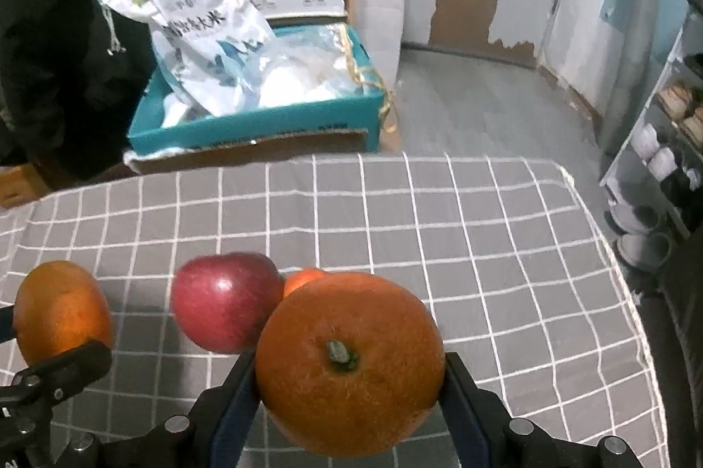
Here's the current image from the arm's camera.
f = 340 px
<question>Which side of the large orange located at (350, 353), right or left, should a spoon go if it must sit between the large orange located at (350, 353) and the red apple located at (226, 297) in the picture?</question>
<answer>left</answer>
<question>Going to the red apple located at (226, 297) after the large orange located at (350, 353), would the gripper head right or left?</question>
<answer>left</answer>
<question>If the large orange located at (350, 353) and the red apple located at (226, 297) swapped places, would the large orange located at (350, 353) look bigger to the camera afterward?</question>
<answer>no</answer>
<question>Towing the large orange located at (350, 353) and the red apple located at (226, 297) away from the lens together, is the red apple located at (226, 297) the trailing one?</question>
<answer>no</answer>
